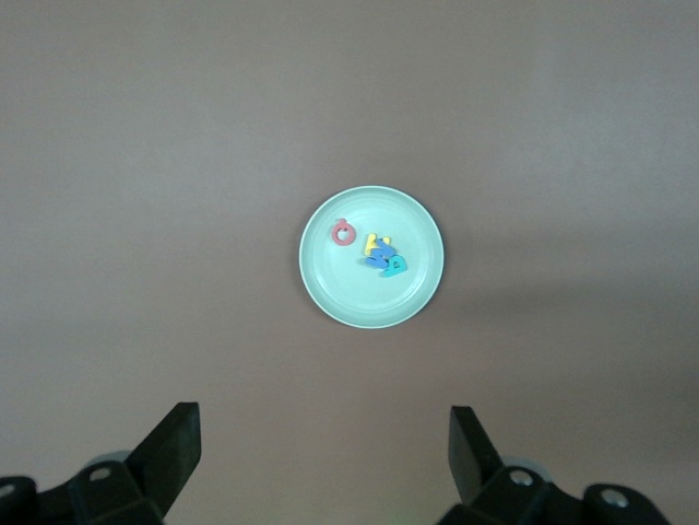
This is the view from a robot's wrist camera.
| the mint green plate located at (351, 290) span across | 20.0 cm. |
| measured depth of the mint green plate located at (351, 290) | 61.4 cm. |
